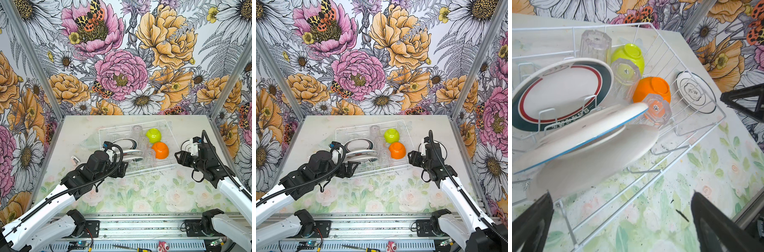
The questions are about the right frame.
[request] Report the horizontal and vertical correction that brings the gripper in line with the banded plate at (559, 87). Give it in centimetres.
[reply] 9.7 to the left, then 3.2 up
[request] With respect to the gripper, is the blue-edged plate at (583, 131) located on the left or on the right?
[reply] left
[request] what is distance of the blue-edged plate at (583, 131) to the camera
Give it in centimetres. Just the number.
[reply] 13.1
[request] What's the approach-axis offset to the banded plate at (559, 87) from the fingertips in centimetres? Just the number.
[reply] 16.2
